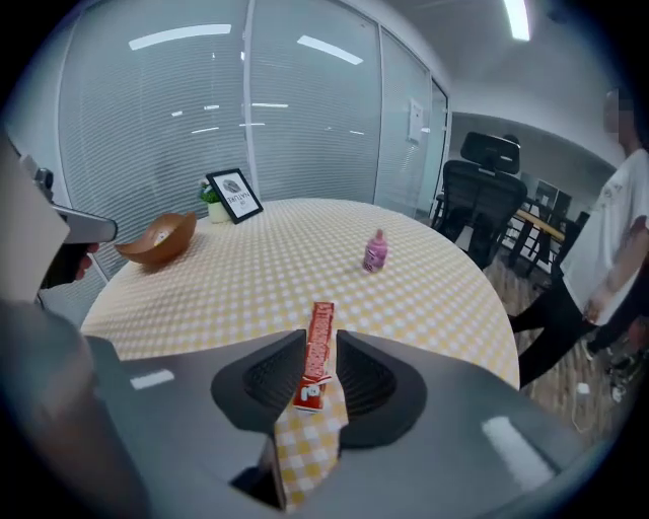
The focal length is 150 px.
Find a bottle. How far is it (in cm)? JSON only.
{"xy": [377, 245], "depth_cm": 22.9}
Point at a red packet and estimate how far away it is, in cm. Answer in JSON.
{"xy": [309, 393], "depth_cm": 11.2}
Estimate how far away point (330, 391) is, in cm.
11.2
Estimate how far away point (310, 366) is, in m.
0.13
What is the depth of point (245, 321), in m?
0.17
